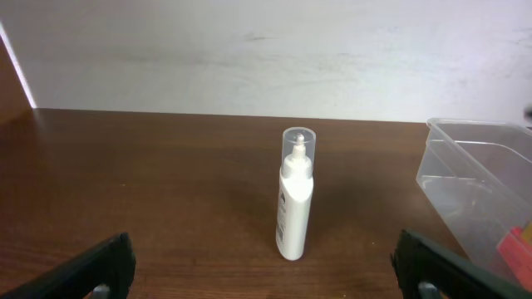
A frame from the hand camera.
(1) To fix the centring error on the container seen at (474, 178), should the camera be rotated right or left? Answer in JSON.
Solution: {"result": "right"}
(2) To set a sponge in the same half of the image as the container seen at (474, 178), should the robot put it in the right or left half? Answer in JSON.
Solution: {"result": "right"}
